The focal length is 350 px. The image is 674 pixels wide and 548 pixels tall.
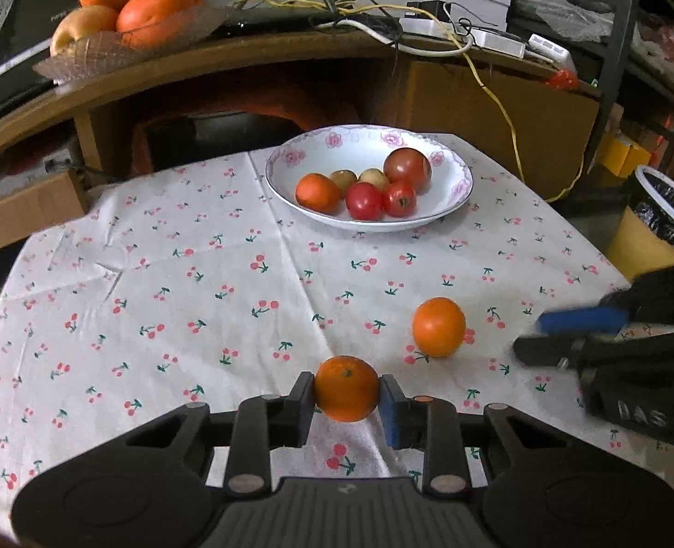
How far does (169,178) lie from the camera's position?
1.129ft

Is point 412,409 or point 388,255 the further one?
point 388,255

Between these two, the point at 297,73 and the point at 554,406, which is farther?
the point at 297,73

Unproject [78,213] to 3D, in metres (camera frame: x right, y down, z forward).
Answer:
(-0.283, -0.073, 0.295)

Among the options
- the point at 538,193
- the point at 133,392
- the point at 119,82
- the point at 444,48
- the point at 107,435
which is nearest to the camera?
the point at 107,435

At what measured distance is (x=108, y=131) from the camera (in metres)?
0.327

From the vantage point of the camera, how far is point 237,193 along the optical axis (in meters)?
0.320

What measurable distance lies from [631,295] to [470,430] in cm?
13.2

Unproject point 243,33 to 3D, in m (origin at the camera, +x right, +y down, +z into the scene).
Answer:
(-0.126, -0.327, 0.370)

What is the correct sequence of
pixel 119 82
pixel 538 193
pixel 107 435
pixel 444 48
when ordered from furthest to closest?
pixel 538 193 → pixel 444 48 → pixel 119 82 → pixel 107 435

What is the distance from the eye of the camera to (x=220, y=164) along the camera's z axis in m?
0.361

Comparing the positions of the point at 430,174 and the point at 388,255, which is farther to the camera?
the point at 430,174

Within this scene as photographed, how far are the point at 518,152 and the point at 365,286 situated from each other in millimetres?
454

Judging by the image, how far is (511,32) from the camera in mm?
647

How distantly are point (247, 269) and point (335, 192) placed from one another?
0.293ft

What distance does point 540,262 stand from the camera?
0.251 m

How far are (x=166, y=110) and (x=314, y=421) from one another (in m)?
0.416

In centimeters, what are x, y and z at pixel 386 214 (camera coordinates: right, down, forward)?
(4.0, -4.9, 27.7)

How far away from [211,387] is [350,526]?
0.155 metres

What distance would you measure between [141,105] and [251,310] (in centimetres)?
37.2

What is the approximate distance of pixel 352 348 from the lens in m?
0.201

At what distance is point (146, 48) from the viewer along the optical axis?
249 millimetres

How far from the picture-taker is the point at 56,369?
0.175m
